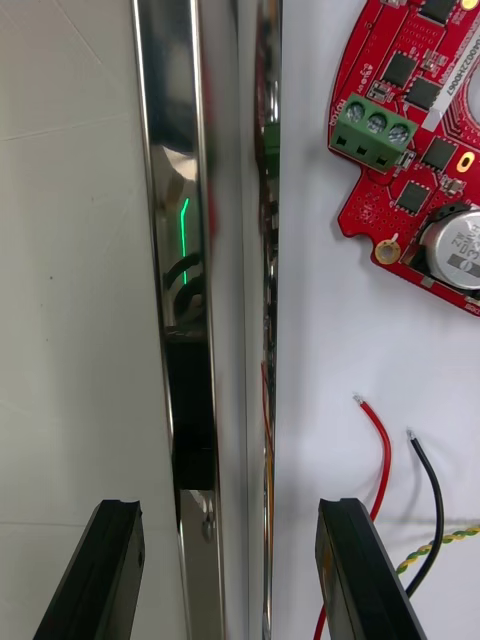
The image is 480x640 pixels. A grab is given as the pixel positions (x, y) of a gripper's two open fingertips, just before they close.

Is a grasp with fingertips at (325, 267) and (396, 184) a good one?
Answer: No

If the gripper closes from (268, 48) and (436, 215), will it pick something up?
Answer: No

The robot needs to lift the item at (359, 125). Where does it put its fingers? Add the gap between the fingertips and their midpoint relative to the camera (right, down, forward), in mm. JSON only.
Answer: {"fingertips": [[330, 206], [409, 67]], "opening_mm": 33, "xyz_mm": [31, -41, 89]}

